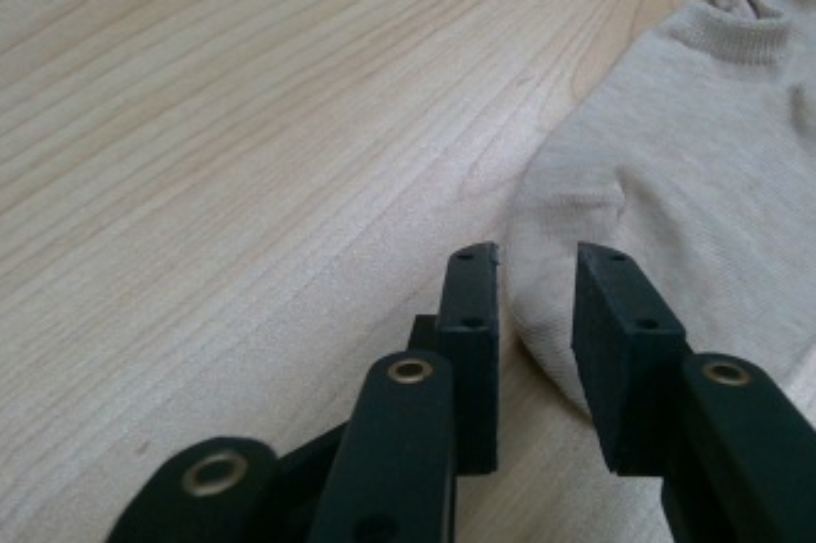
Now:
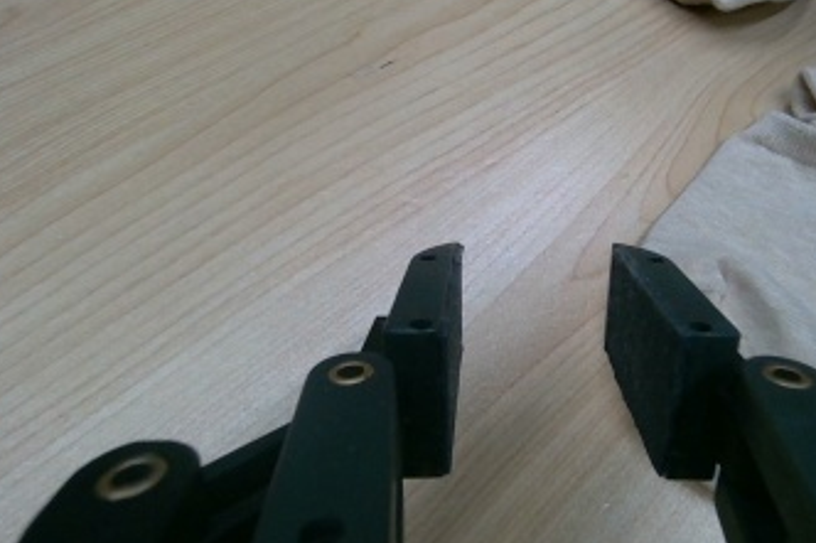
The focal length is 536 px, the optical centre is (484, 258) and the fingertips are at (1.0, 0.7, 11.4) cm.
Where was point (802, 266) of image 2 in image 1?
[714, 173]
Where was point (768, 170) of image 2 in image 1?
[682, 68]
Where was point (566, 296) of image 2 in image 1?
[451, 217]
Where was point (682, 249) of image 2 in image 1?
[577, 158]
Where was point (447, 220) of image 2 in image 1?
[317, 138]
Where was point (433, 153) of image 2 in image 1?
[302, 63]
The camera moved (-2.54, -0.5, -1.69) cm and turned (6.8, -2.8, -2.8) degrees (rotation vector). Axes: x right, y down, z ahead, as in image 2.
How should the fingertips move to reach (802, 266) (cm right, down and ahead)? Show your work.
In image 1: (714, 173)
Lens distortion: small
Corrected for the turn = (714, 173) rotated by (-6.8, 2.8, 2.8) degrees = (745, 248)
Shift in x = 745 - 802 = -57 px
Pixels from centre = 745 - 484 = 261 px
Depth = (focal length * move right - pixels from centre * move ahead) / shift = (536 * (-2.54) - 261 * (-1.69)) / (-57) = (-1361.44 - (-441.09)) / (-57) = -920.35 / (-57) = 16.1 cm
Right of the camera = (x - centre x) * depth / focal length = (802 - 484) * 16.1 / 536 = 9.6 cm
Down from the camera = (y - centre y) * depth / focal length = (266 - 258) * 16.1 / 536 = 0.2 cm
From the fingertips = (right, down, depth) - fingertips = (9.6, 0.2, 16.1) - (1.0, 0.7, 11.4) = (8.6, -0.5, 4.7) cm
Between the fingers? no
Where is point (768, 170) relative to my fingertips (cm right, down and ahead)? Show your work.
In image 1: (682, 68)
Lens distortion: small
Corrected for the turn = (682, 68) rotated by (-6.8, 2.8, 2.8) degrees = (713, 144)
Shift in x = 713 - 768 = -55 px
Pixels from centre = 713 - 484 = 229 px
Depth = (focal length * move right - pixels from centre * move ahead) / shift = (536 * (-2.54) - 229 * (-1.69)) / (-55) = (-1361.44 - (-387.01)) / (-55) = -974.43 / (-55) = 17.7 cm
Right of the camera = (x - centre x) * depth / focal length = (768 - 484) * 17.7 / 536 = 9.4 cm
Down from the camera = (y - centre y) * depth / focal length = (170 - 258) * 17.7 / 536 = -2.9 cm
From the fingertips = (right, down, depth) - fingertips = (9.4, -2.9, 17.7) - (1.0, 0.7, 11.4) = (8.4, -3.6, 6.3) cm
Between the fingers? no
